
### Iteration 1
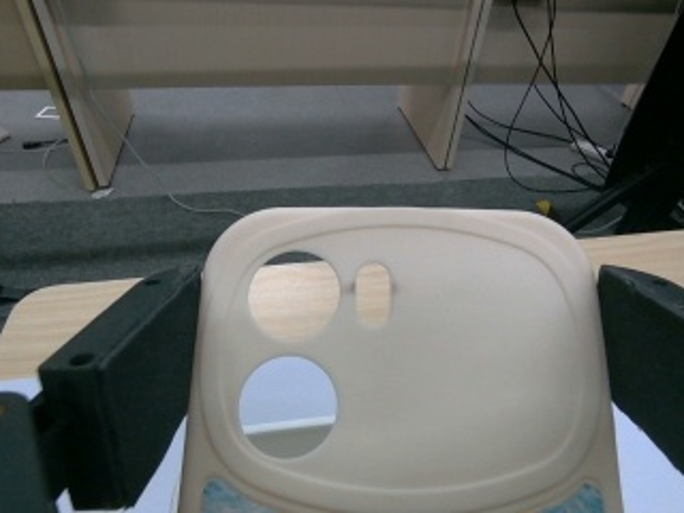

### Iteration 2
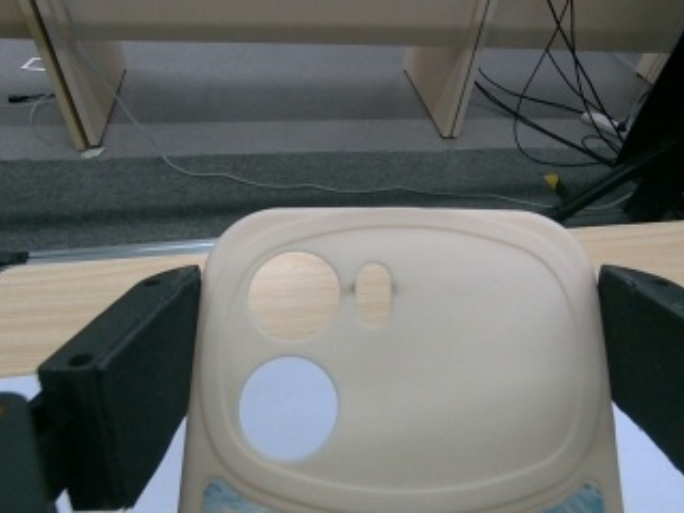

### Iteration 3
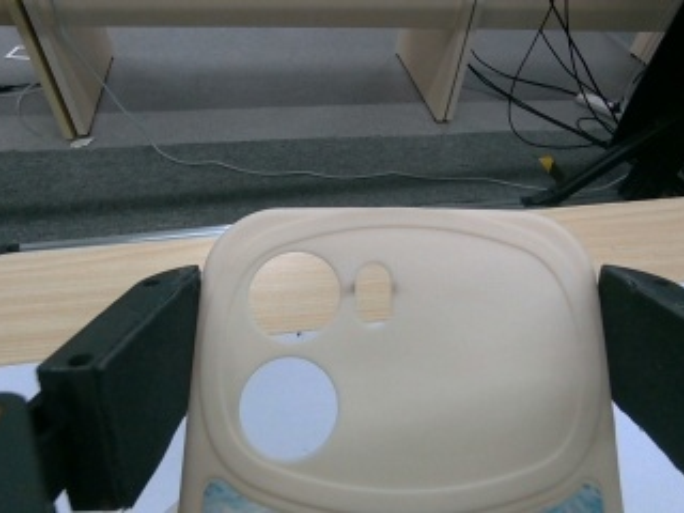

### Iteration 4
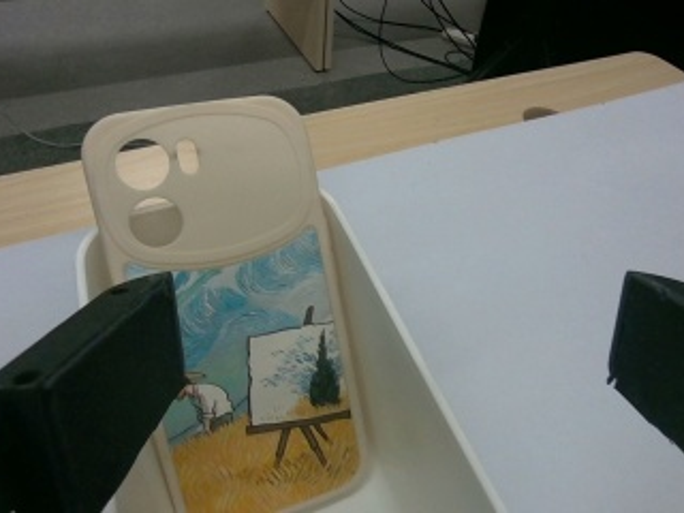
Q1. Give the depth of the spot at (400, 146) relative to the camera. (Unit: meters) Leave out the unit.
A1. 0.41

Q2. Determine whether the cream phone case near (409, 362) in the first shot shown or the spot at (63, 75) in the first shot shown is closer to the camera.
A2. cream phone case near (409, 362) in the first shot shown

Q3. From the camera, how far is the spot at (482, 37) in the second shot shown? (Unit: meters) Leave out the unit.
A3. 1.40

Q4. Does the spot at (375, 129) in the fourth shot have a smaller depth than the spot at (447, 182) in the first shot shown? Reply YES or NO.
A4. YES

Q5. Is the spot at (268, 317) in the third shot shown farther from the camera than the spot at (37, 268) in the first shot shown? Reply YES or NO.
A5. NO

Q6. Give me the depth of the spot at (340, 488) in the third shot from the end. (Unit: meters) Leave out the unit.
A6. 0.09

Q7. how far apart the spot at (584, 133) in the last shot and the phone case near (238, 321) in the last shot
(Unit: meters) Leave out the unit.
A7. 0.38

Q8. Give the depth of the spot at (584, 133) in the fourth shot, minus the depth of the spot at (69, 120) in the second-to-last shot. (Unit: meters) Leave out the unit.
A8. -0.99

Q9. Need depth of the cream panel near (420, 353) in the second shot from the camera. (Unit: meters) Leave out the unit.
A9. 0.09

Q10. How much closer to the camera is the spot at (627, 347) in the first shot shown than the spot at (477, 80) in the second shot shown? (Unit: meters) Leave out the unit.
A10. 1.87

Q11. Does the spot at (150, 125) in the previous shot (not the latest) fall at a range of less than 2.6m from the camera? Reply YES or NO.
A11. YES

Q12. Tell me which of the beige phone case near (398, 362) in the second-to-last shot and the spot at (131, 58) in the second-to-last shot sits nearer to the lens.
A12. beige phone case near (398, 362) in the second-to-last shot

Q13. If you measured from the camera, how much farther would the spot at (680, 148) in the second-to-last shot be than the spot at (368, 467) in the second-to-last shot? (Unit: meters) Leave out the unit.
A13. 1.10

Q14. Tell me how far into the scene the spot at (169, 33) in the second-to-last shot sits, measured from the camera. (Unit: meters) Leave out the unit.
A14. 1.97

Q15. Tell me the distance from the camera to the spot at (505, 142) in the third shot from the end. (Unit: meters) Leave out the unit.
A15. 1.66

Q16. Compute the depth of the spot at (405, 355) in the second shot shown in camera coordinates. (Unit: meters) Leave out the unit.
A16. 0.09

